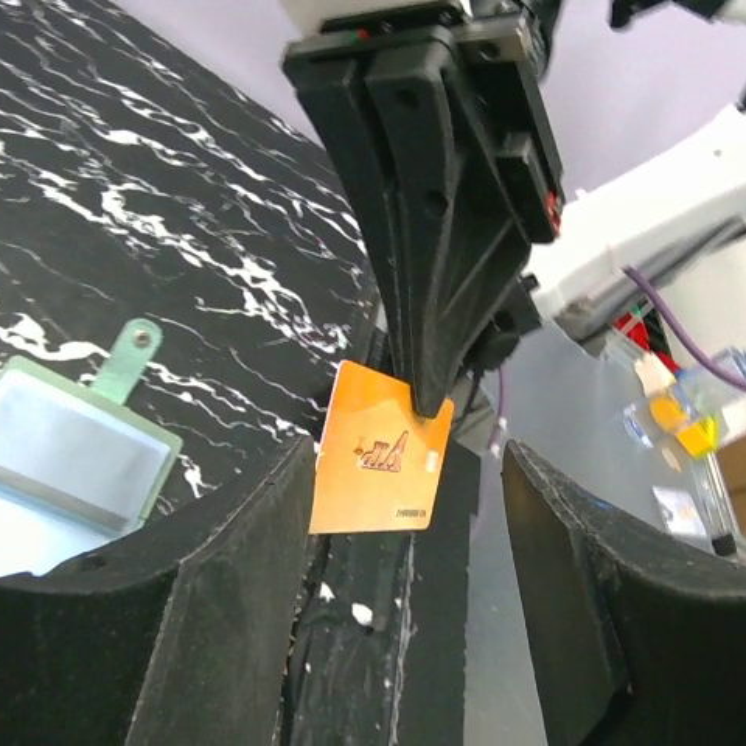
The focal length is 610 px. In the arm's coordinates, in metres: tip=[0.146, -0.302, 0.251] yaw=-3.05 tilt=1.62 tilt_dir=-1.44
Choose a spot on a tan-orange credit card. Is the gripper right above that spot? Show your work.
Tan-orange credit card: at (379, 465)
Going straight down, the gripper lands at: (114, 688)
Offset right in the image ≈ 0.025 m
Offset up in the image ≈ 0.035 m
Image right, in the arm's axes = (cos(yaw), sin(yaw)) = (cos(-3.05), sin(-3.05)) = (-0.996, -0.091)
Image up, in the arm's axes = (-sin(yaw), cos(yaw)) = (0.091, -0.996)
Move = offset right × image right + offset up × image up = 0.025 × (-0.996, -0.091) + 0.035 × (0.091, -0.996) = (-0.022, -0.037) m
Target = tip + move = (0.146, -0.302) + (-0.022, -0.037) = (0.124, -0.339) m
Distance to move = √((-0.022)² + (-0.037)²) = 0.043 m
Lined up (within 0.02 m)? 0.043 ≥ 0.02, so no
